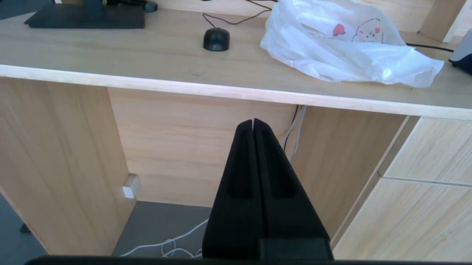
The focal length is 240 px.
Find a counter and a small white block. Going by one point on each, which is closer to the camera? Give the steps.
Counter: at (147, 65), depth: about 38.4 cm
Small white block: at (132, 186), depth: about 113.1 cm
Compare the depths: 38.4 < 113.1
Closer to the camera: counter
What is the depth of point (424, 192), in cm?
43.7
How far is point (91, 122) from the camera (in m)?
0.820
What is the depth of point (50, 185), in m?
0.666
